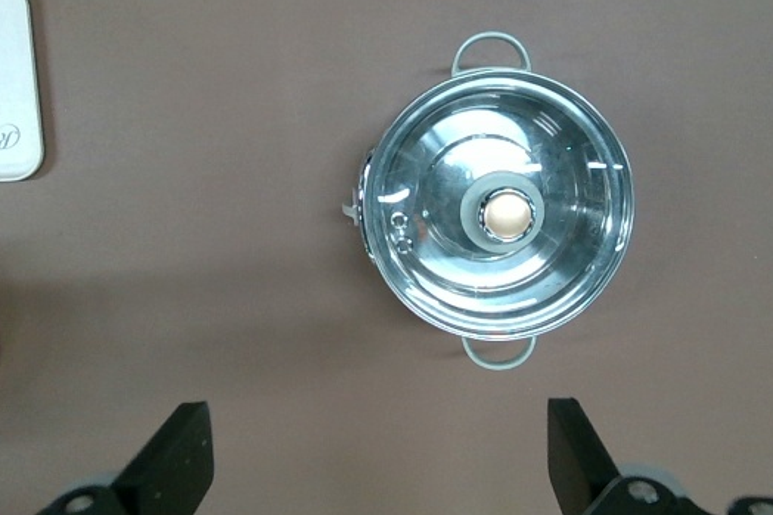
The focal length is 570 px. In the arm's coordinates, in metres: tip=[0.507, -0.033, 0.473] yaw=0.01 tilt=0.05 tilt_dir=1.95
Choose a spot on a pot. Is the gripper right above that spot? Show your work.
Pot: at (491, 207)
Spot straight below the gripper: (408, 242)
Gap right in the picture ≈ 0.068 m
Gap up in the picture ≈ 0.032 m
Picture right, in the arm's axes = (cos(yaw), sin(yaw)) = (cos(0.01), sin(0.01)) = (1.000, 0.010)
Picture up, in the arm's axes = (-sin(yaw), cos(yaw)) = (-0.010, 1.000)
Move = gap right * picture right + gap up * picture up = 0.068 * (1.000, 0.010) + 0.032 * (-0.010, 1.000) = (0.068, 0.033) m
Target = tip + move = (0.507, -0.033) + (0.068, 0.033) = (0.575, 0.000) m
Distance to move = sqrt(0.068^2 + 0.033^2) = 0.076 m
Lined up (within 0.02 m)? 0.076 >= 0.02, so no
